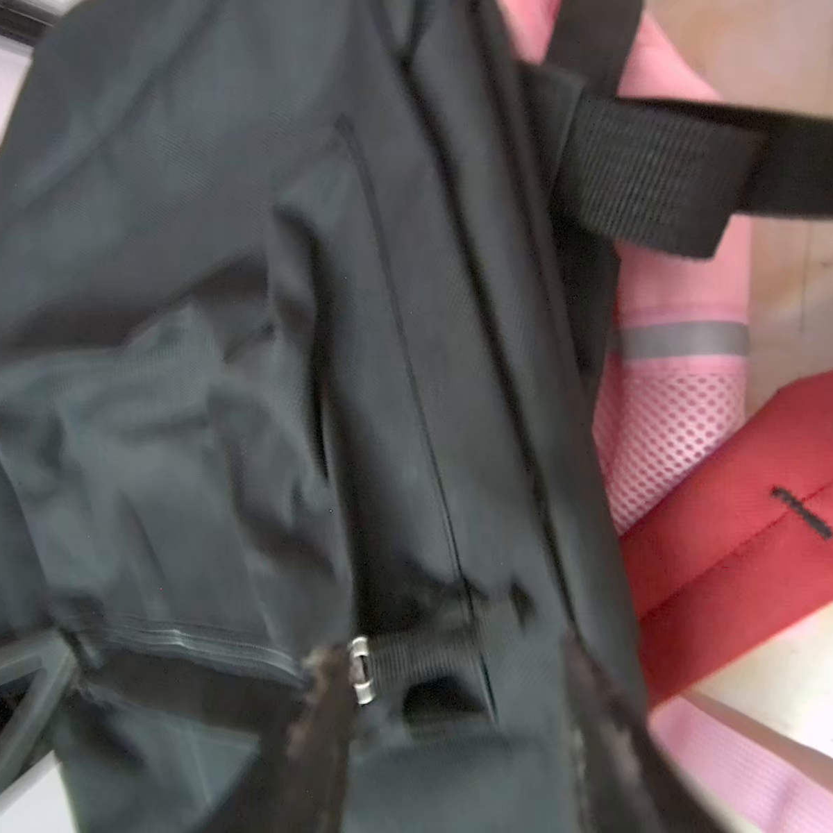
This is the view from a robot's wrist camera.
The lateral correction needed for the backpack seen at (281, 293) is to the left.
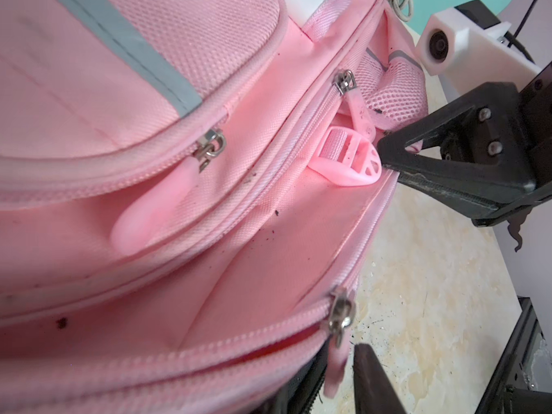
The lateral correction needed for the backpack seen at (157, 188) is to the left.
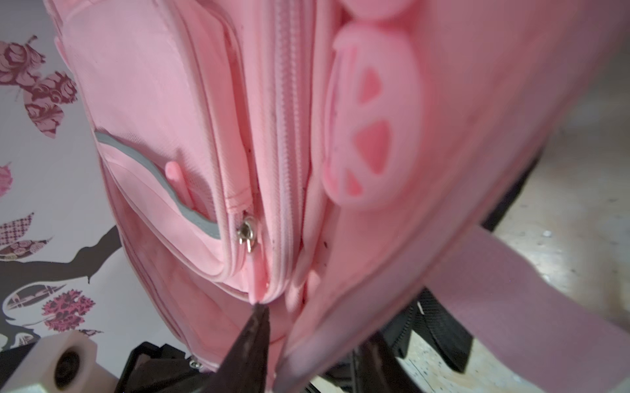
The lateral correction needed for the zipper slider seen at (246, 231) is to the left.
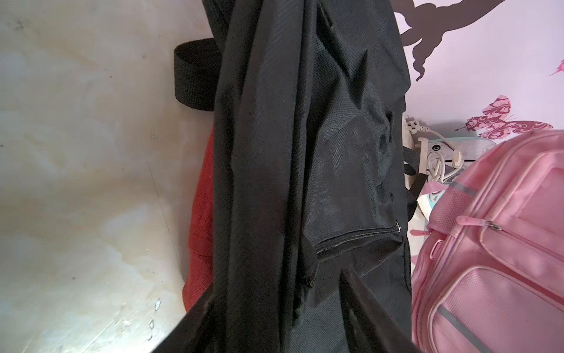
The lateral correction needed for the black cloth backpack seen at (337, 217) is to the right.
